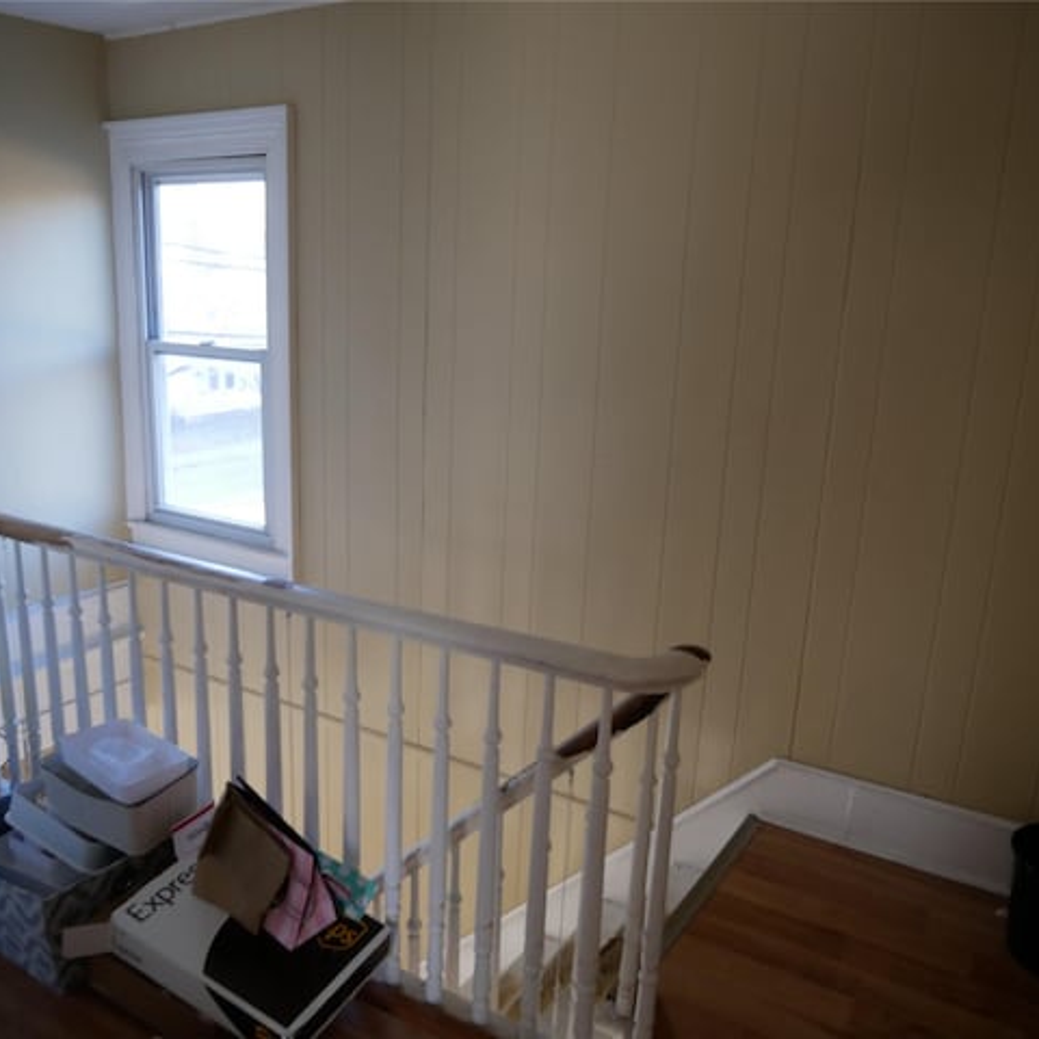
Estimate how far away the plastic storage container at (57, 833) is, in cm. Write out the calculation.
Opposite edges: (12, 791), (104, 871)
Physical span ≈ 25.4 cm
Span in pixels = sqrt((104 - 12)^2 + (871 - 791)^2) = 122 px
Focal length ≈ 910 px
Distance = focal length * physical span / span in pixels = 910 * 25.4 / 122 = 189.5 cm
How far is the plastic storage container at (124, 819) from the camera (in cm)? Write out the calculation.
Opposite edges: (42, 797), (200, 806)
Physical span ≈ 32.4 cm
Span in pixels = sqrt((200 - 42)^2 + (806 - 797)^2) = 158 px
Distance = focal length * physical span / span in pixels = 910 * 32.4 / 158 = 186.6 cm
